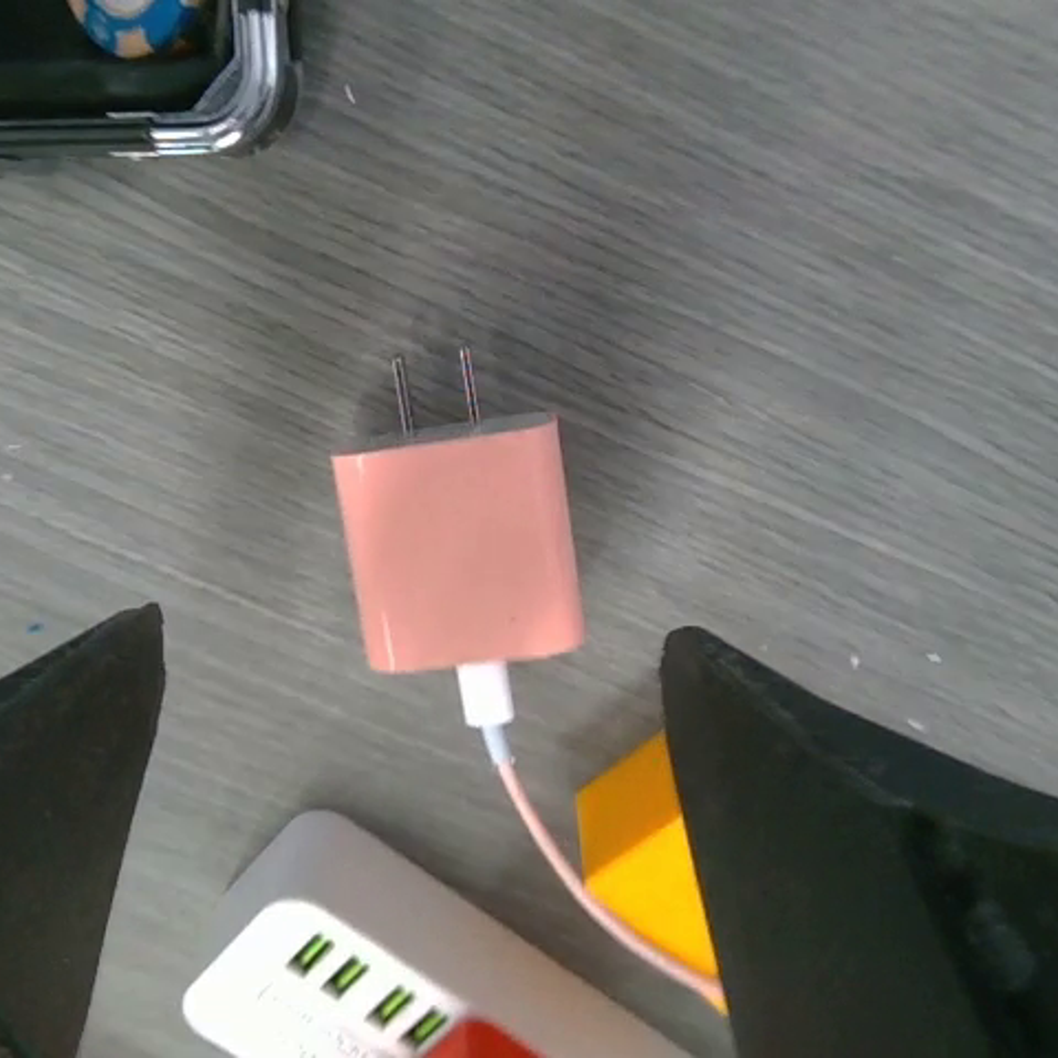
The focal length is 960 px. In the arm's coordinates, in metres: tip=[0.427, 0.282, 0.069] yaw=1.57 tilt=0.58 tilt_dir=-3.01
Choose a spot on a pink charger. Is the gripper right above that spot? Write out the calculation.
Pink charger: at (452, 490)
Spot straight below the gripper: (423, 584)
Gap right in the image ~ 0.005 m
Gap up in the image ~ 0.018 m
Image right, in the arm's axes = (cos(yaw), sin(yaw)) = (cos(1.57), sin(1.57)) = (0.001, 1.000)
Image up, in the arm's axes = (-sin(yaw), cos(yaw)) = (-1.000, 0.001)
Move = gap right * image right + gap up * image up = 0.005 * (0.001, 1.000) + 0.018 * (-1.000, 0.001) = (-0.018, 0.005) m
Target = tip + move = (0.427, 0.282) + (-0.018, 0.005) = (0.409, 0.287) m
Length of the move = sqrt((-0.018)**2 + 0.005**2) = 0.019 m
Lined up (within 0.02 m)? 0.019 < 0.02, so yes
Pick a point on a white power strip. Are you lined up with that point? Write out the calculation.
White power strip: at (355, 959)
Spot straight below the gripper: (423, 584)
Gap right in the image ~ -0.015 m
Gap up in the image ~ -0.088 m
Image right, in the arm's axes = (cos(yaw), sin(yaw)) = (cos(1.57), sin(1.57)) = (0.001, 1.000)
Image up, in the arm's axes = (-sin(yaw), cos(yaw)) = (-1.000, 0.001)
Move = gap right * image right + gap up * image up = -0.015 * (0.001, 1.000) + (-0.088) * (-1.000, 0.001) = (0.088, -0.015) m
Target = tip + move = (0.427, 0.282) + (0.088, -0.015) = (0.515, 0.267) m
Length of the move = sqrt(0.088**2 + (-0.015)**2) = 0.089 m
Lined up (within 0.02 m)? 0.089 >= 0.02, so no
